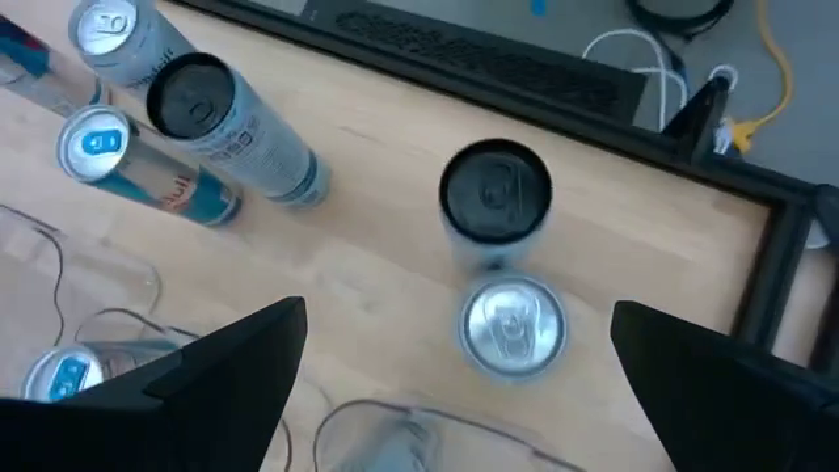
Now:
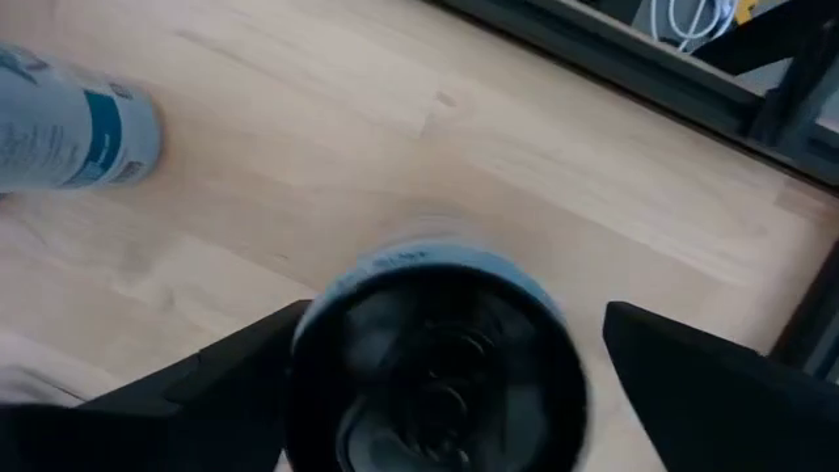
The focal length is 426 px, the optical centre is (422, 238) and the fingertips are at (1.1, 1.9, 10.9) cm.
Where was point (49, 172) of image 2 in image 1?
[285, 184]
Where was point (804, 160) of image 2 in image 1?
[715, 174]
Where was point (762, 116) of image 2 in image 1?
[680, 149]
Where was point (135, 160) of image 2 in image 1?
[317, 190]
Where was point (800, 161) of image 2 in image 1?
[711, 174]
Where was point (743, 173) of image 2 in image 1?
[687, 190]
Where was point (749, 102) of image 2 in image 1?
[672, 144]
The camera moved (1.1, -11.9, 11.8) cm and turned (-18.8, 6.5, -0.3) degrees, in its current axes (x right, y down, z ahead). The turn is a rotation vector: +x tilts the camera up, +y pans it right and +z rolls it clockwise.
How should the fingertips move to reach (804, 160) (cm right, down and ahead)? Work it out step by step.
Same point in image 1: (715, 174)
Lens distortion: small
Without the rotation = (715, 174) rotated by (18.8, -6.5, 0.3) degrees = (675, 30)
Shift in y = 30 - 160 = -130 px
Pixels from centre = 30 - 238 = -208 px
Depth = (focal length × move down - pixels from centre × move ahead) / shift = (426 × (-11.9) - (-208) × 11.8) / (-130) = (-5069.4 - (-2454.4)) / (-130) = -2615 / (-130) = 20.1 cm
Right of the camera ≈ 18.3 cm
Down from the camera ≈ -3.7 cm
From the fingertips = (right, down, depth) - fingertips = (18.3, -3.7, 20.1) - (1.1, 1.9, 10.9) = (17.2, -5.6, 9.2) cm
Between the fingers? no
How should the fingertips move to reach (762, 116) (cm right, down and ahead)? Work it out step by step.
Same point in image 1: (680, 149)
Lens distortion: small
Without the rotation = (680, 149) rotated by (18.8, -6.5, 0.3) degrees = (647, -1)
Shift in y = -1 - 116 = -117 px
Pixels from centre = -1 - 238 = -239 px
Depth = (focal length × move down - pixels from centre × move ahead) / shift = (426 × (-11.9) - (-239) × 11.8) / (-117) = (-5069.4 - (-2820.2)) / (-117) = -2249.2 / (-117) = 19.2 cm
Right of the camera ≈ 15.6 cm
Down from the camera ≈ -5.6 cm
From the fingertips = (right, down, depth) - fingertips = (15.6, -5.6, 19.2) - (1.1, 1.9, 10.9) = (14.5, -7.5, 8.3) cm
Between the fingers? no
